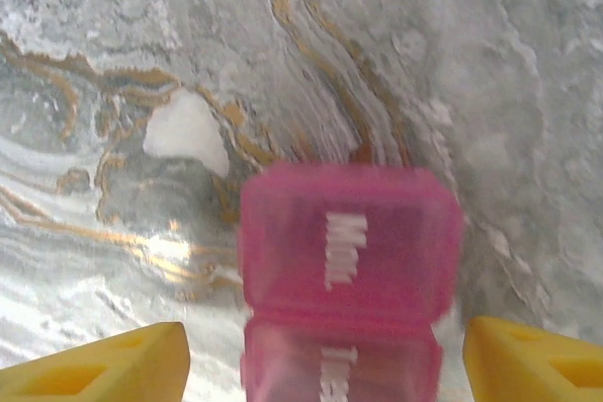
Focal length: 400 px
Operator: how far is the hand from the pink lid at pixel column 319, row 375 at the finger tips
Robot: about 1.4 cm
